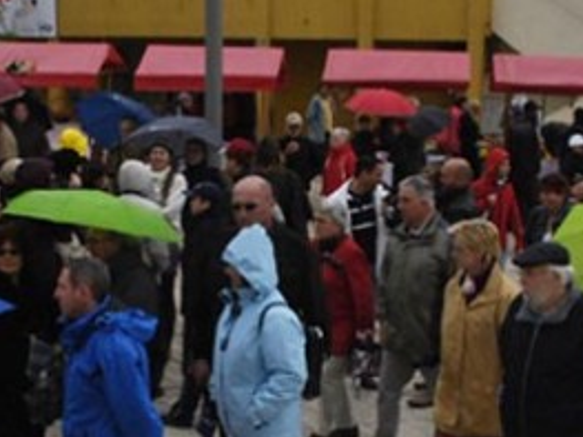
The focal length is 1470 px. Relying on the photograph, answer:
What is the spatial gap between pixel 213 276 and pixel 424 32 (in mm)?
23884

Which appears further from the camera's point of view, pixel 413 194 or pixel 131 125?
pixel 131 125

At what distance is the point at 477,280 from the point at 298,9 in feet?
85.7

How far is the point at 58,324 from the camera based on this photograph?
7570 mm

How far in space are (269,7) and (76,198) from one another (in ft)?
87.3

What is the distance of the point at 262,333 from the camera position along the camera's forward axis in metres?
6.70

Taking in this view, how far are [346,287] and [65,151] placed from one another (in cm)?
348

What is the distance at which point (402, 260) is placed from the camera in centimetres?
917

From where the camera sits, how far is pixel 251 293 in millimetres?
6774

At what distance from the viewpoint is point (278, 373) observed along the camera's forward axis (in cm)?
666

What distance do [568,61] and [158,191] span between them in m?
12.9

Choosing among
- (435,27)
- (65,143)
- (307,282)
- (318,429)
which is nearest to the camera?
(307,282)

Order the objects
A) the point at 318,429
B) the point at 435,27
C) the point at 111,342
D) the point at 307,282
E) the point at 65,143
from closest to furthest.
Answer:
1. the point at 111,342
2. the point at 307,282
3. the point at 318,429
4. the point at 65,143
5. the point at 435,27

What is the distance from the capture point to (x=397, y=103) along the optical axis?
21168 mm

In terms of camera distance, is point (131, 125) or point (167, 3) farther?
point (167, 3)

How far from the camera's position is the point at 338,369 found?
9.98 m

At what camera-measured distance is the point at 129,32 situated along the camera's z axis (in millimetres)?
34943

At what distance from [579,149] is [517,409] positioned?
1219cm

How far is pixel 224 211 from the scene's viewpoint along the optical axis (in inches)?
359

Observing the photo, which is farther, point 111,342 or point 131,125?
point 131,125

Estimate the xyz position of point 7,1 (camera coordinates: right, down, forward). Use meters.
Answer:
(-7.04, -5.39, 36.49)

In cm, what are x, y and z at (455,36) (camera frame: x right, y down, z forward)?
(346, -384, 3175)

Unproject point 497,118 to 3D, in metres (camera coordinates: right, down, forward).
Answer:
(4.14, -2.00, 30.16)
